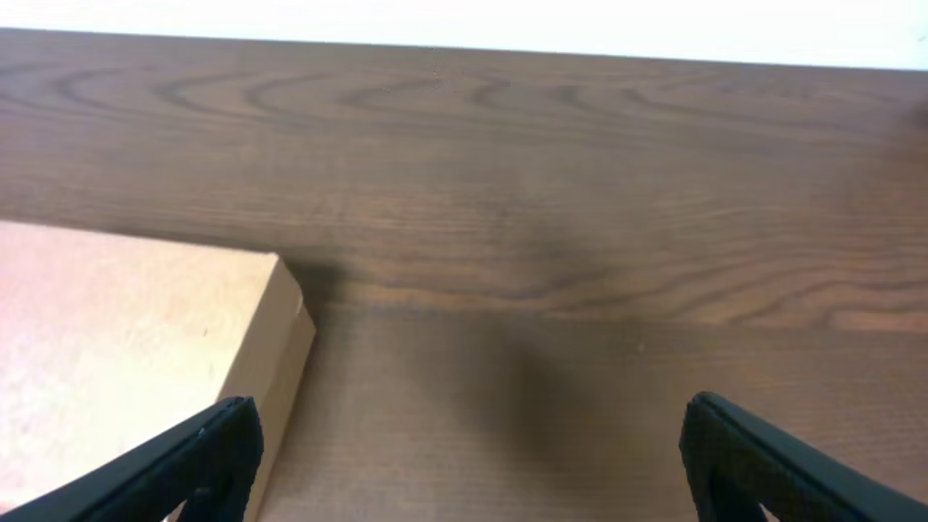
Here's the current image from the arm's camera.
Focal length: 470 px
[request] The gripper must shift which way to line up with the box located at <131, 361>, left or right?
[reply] Left
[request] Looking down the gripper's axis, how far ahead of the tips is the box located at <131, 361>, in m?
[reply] 0.108 metres
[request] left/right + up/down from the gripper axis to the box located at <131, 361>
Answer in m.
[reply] 0.157 metres to the left and 0.066 metres down
